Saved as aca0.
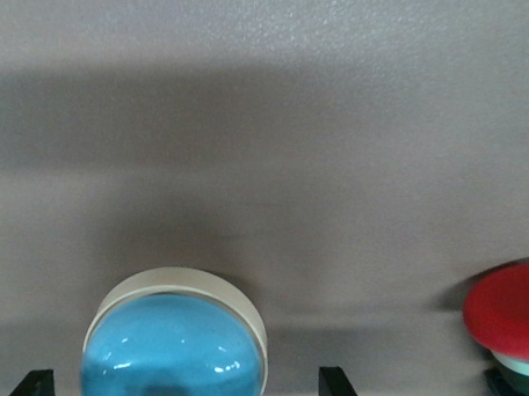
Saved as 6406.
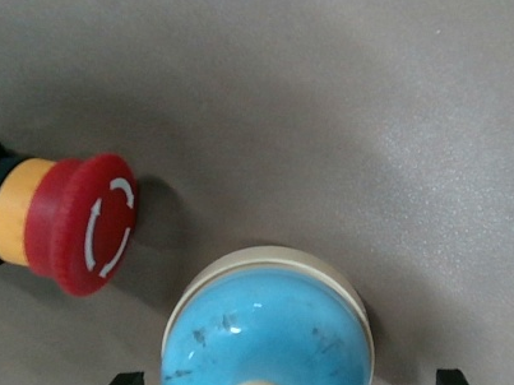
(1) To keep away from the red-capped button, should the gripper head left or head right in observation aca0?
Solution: left
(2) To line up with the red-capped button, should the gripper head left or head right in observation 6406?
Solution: left
